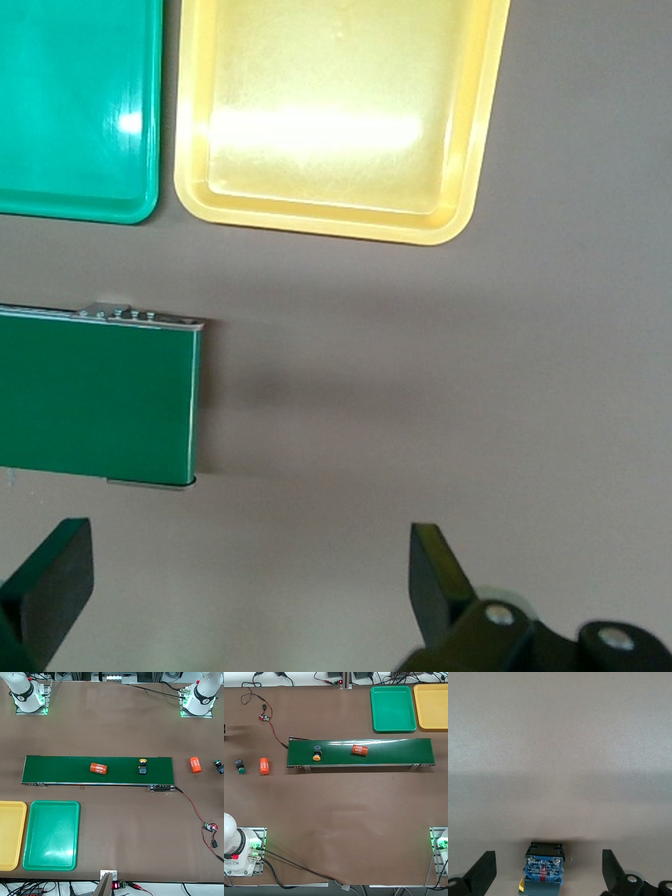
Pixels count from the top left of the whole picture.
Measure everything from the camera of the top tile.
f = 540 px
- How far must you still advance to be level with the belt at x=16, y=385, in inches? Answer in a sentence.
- Ignoring sideways offset, the belt at x=16, y=385 is ahead of the fingertips along the gripper's pointing direction by 12.8 in.
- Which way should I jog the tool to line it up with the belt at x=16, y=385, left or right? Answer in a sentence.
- Aligning the TCP with the belt at x=16, y=385 requires a shift to the left.
